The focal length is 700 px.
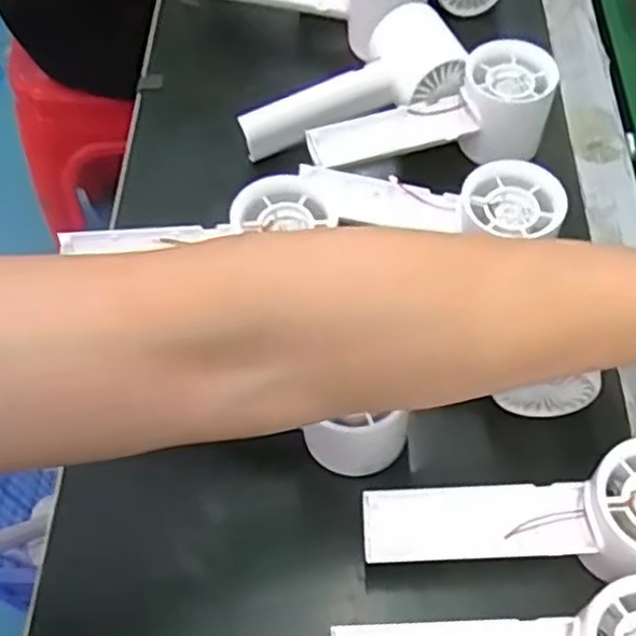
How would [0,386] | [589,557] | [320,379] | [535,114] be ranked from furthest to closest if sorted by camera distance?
1. [535,114]
2. [589,557]
3. [320,379]
4. [0,386]

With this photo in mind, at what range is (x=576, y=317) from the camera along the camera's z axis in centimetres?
25.6

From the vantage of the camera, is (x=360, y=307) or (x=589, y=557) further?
(x=589, y=557)

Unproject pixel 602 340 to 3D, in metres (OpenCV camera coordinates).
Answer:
(0.110, 0.009, 0.264)

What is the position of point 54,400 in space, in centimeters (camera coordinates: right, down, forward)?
(-7.5, 2.4, 20.6)

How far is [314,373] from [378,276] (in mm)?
40

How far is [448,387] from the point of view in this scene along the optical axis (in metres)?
0.26

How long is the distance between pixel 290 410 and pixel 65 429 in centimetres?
7.3

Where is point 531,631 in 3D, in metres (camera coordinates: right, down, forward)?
(0.092, 0.134, 0.279)

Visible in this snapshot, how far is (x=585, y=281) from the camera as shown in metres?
0.26

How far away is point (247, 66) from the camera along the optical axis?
541 millimetres

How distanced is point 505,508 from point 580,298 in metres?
0.11

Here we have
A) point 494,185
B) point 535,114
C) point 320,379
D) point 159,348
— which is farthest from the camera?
point 535,114

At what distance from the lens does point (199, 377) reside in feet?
0.75

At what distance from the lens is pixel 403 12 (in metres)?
0.49

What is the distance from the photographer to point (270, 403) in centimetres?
24.1

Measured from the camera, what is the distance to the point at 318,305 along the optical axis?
232mm

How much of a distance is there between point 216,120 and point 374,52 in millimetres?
140

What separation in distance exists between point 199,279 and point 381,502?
0.15 metres

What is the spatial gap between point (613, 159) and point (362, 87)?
0.579 feet

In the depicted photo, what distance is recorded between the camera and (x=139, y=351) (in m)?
0.21

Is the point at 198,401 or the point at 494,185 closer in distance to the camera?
the point at 198,401

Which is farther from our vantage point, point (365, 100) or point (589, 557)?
point (365, 100)
